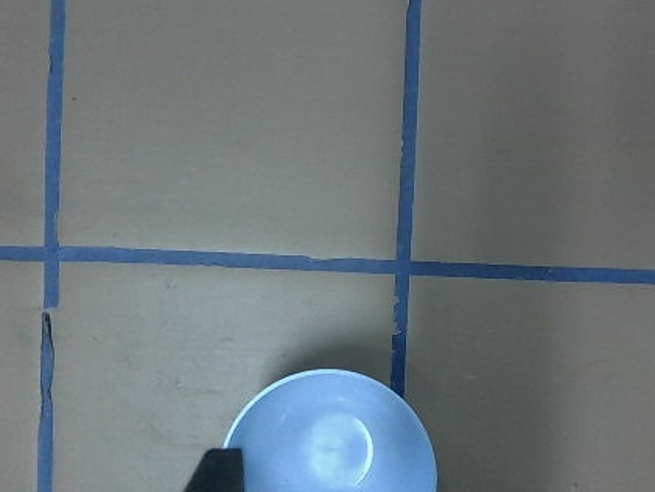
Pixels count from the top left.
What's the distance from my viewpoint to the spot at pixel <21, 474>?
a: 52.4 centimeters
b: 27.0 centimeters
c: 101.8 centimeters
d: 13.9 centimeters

a

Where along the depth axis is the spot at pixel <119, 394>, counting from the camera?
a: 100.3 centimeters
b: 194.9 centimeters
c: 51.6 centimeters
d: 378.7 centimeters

c

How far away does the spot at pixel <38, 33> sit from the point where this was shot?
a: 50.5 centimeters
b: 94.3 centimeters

a

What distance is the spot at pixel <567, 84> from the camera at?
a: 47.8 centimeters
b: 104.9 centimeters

a

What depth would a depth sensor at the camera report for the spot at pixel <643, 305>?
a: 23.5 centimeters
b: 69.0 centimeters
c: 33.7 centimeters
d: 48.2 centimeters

d

